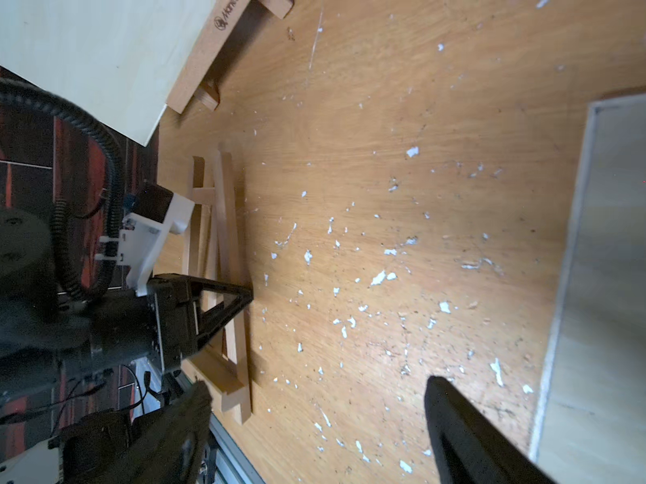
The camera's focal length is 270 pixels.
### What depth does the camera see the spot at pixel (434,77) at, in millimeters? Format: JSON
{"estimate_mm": 166}

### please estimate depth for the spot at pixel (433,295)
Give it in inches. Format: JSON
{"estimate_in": 6.5}

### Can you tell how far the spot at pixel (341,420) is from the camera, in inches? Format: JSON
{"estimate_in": 8.4}

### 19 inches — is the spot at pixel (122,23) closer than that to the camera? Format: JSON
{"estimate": true}

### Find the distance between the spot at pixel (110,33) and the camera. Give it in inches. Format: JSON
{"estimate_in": 11.3}

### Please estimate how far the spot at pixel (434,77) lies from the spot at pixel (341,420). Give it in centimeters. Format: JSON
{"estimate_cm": 23.2}

